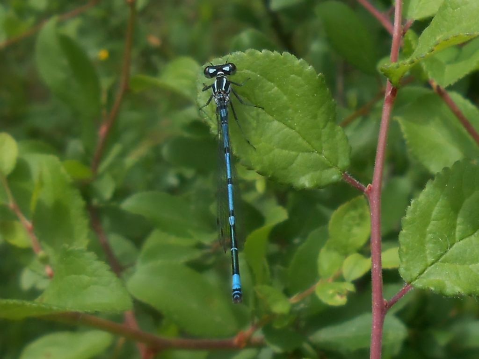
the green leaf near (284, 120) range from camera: 99 millimeters
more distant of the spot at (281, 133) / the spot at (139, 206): the spot at (139, 206)
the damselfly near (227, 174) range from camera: 133 millimeters
